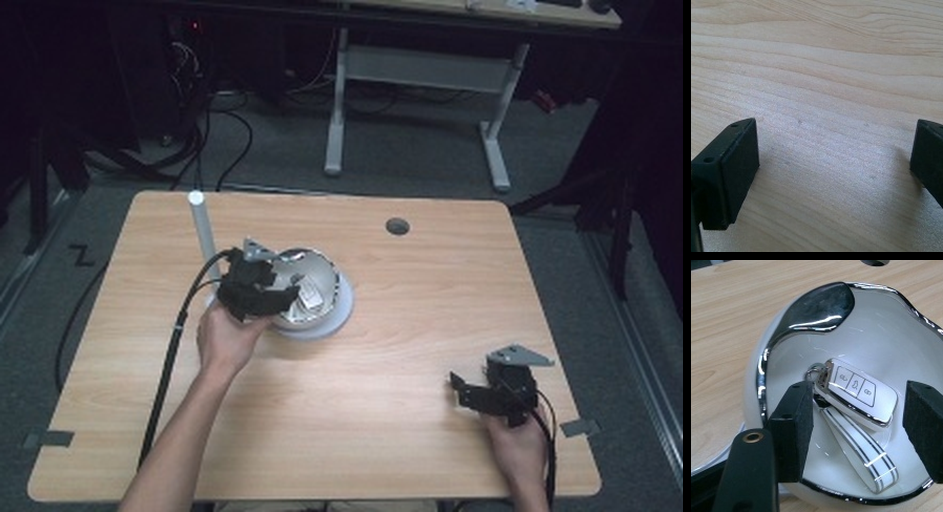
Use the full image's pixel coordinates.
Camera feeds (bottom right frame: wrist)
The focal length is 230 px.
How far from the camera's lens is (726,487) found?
0.174 feet

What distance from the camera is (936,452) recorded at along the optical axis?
76 millimetres

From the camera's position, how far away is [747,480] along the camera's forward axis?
0.055m

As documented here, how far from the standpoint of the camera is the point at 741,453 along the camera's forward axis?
64 mm

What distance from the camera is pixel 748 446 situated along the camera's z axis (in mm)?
67

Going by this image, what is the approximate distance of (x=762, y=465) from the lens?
0.195 feet

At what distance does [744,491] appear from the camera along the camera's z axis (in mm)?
52
